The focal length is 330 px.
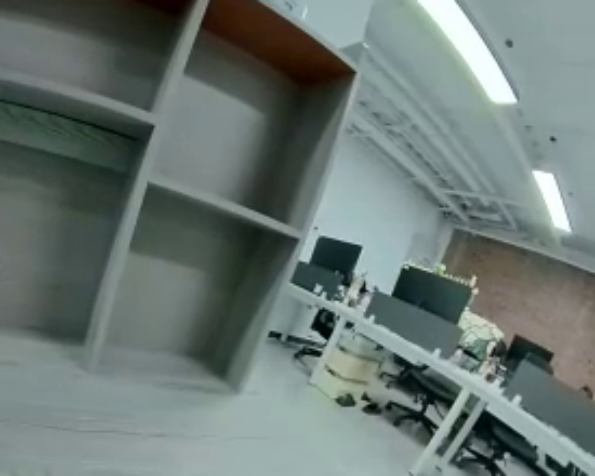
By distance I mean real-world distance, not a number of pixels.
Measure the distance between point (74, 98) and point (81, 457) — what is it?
38.0 centimetres

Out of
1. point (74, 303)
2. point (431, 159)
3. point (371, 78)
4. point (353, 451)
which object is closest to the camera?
point (74, 303)

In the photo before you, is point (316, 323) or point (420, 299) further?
point (316, 323)

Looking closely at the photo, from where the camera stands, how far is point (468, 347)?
10.256 feet

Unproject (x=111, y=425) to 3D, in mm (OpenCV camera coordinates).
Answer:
(-188, 193, 265)

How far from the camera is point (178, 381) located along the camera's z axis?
1.448 ft

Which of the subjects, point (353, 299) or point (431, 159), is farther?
point (431, 159)

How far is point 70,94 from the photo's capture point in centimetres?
30.3

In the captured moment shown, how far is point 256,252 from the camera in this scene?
59.4 centimetres

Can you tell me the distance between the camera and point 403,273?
9.063 feet

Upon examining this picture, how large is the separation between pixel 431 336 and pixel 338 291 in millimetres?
1003

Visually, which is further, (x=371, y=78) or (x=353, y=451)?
(x=371, y=78)

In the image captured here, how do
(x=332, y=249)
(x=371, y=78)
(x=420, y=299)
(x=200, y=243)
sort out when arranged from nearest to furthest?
(x=200, y=243)
(x=420, y=299)
(x=371, y=78)
(x=332, y=249)

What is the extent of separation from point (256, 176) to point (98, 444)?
19.43 inches

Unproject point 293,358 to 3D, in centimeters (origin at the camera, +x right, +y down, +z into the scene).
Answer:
(0.3, 130.0, 354.1)

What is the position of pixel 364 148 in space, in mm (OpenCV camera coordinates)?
(825, -1087, 4327)

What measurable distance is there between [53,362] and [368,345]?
9.216 feet

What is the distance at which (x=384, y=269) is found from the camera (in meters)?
4.874

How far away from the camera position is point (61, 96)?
30.5 cm

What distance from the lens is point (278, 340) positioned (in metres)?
3.869

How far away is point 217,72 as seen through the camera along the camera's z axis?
532mm

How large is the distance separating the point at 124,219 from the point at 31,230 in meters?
0.177

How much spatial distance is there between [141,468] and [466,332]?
3.538m
